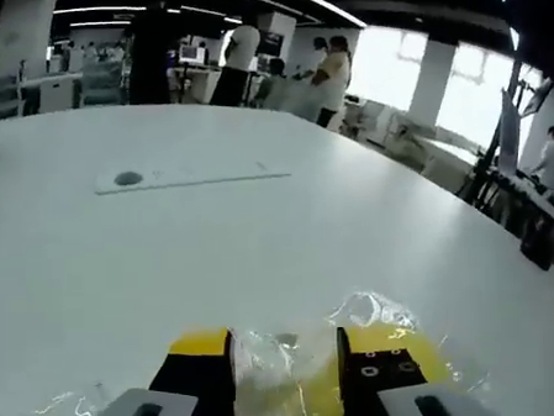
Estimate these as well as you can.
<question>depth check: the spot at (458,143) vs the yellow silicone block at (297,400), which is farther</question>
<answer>The spot at (458,143).</answer>
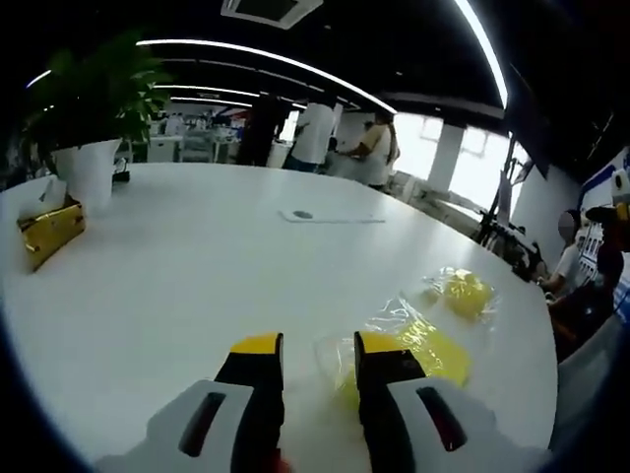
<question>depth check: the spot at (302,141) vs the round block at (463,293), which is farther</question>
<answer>The spot at (302,141).</answer>
